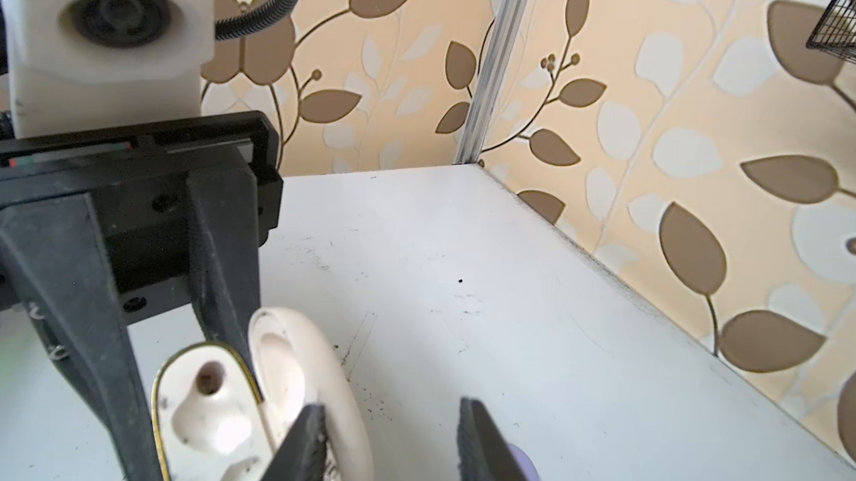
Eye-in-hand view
<question>gripper to the cream charging case at (220, 429) move?? left right up down fwd back
(a) 0.040 meters to the right, 0.006 meters down, 0.004 meters forward
(b) 0.040 meters to the left, 0.006 meters down, 0.004 meters forward</question>
<answer>b</answer>
